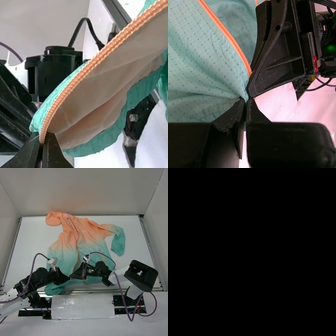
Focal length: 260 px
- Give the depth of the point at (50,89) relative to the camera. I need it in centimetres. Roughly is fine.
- 36 cm
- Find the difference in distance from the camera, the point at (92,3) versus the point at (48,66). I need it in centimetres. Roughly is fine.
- 26 cm
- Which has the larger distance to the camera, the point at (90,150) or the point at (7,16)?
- The point at (7,16)
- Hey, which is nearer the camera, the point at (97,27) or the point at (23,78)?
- The point at (23,78)
